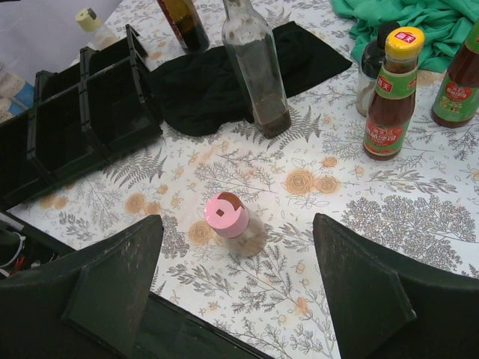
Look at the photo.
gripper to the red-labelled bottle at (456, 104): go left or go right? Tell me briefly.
Looks like right.
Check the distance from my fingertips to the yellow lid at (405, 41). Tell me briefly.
roughly 0.253 meters
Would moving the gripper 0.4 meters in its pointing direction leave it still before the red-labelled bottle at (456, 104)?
No.
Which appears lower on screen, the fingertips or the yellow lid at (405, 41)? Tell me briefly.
The fingertips are lower in the image.
